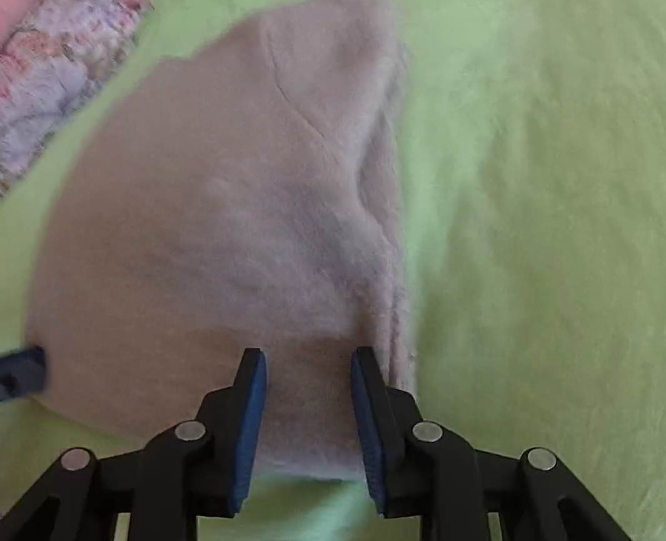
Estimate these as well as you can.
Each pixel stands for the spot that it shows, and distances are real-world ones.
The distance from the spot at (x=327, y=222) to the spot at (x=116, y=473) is 10.1cm.
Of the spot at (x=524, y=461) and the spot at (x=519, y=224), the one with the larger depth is the spot at (x=519, y=224).
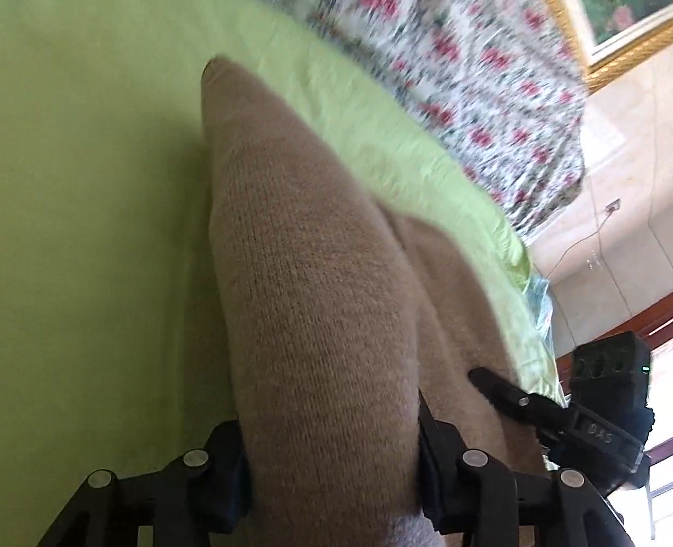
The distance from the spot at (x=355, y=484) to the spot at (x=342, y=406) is 1.8cm.
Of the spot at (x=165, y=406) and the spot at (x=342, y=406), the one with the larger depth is the spot at (x=165, y=406).
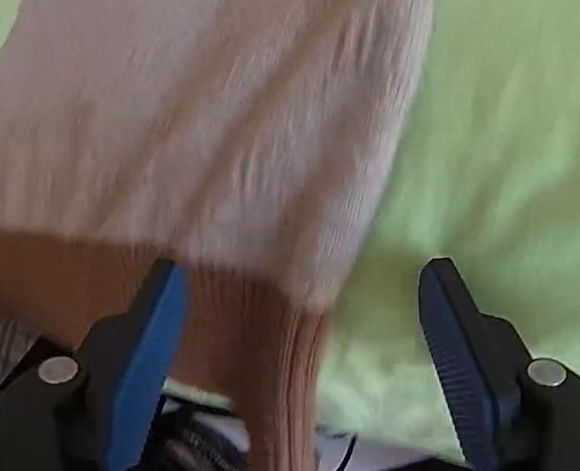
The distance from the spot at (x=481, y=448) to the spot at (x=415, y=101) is 9.5cm.
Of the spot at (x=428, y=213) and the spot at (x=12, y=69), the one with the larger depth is the spot at (x=12, y=69).
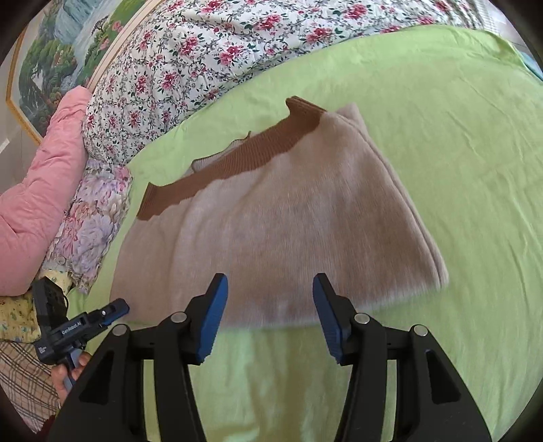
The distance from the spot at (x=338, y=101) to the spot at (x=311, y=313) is 30.8cm.
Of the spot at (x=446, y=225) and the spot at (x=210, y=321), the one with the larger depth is the spot at (x=446, y=225).
